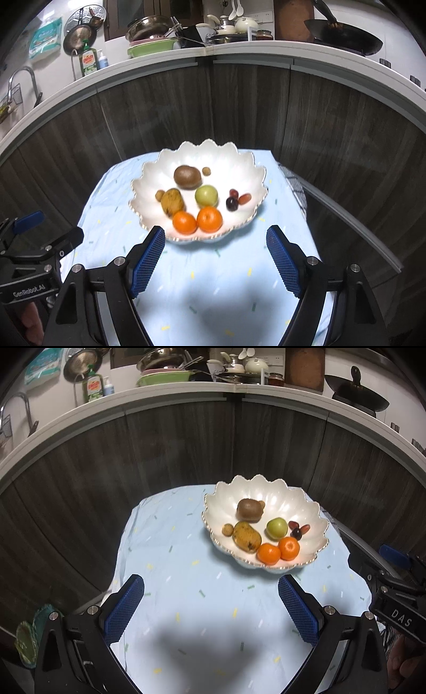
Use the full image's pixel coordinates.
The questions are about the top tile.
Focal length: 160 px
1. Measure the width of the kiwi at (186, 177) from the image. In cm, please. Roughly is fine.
6 cm
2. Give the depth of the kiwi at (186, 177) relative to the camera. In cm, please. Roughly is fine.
36 cm
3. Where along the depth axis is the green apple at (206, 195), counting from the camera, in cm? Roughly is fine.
31 cm
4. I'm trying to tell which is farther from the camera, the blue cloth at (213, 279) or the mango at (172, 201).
the mango
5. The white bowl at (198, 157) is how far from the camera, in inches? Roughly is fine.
17 in
